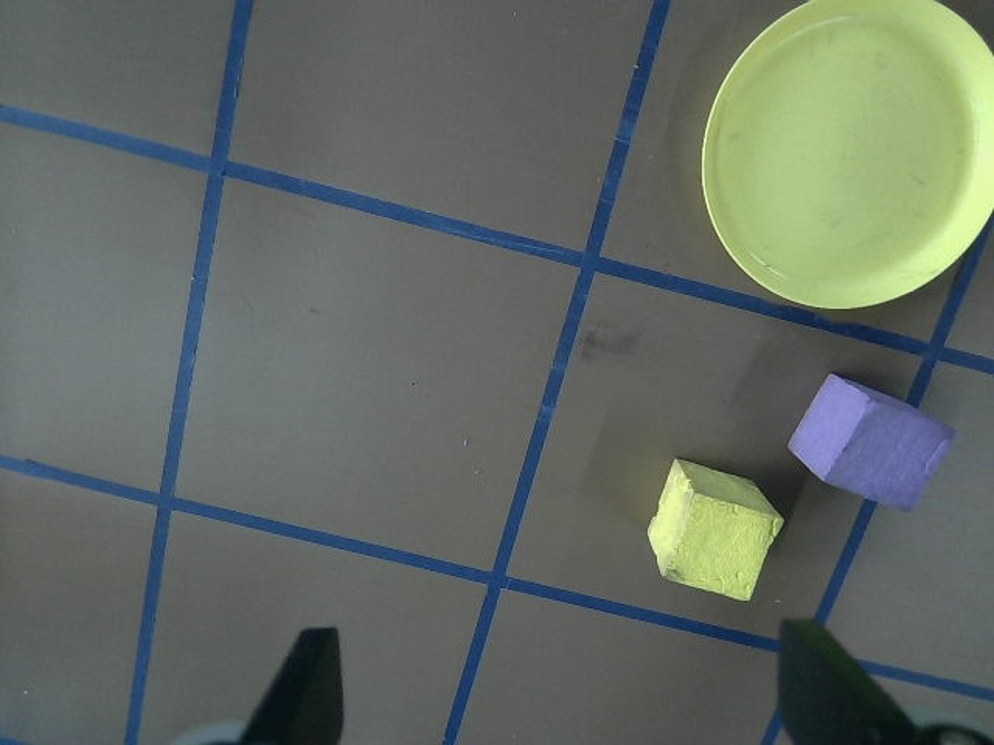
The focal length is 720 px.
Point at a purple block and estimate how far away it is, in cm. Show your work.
Location: (867, 443)
Edges: (843, 488), (894, 399)
Span in pixels = sqrt((894 - 843)**2 + (488 - 399)**2) = 103 px
Real span ~ 6.1 cm
Depth = focal length * real span / span in pixels = 720 * 6.1 / 103 = 42.6 cm
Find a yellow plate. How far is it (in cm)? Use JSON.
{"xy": [850, 132], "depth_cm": 43.8}
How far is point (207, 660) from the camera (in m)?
0.545
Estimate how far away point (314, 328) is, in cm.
47.6
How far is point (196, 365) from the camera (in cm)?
48.5
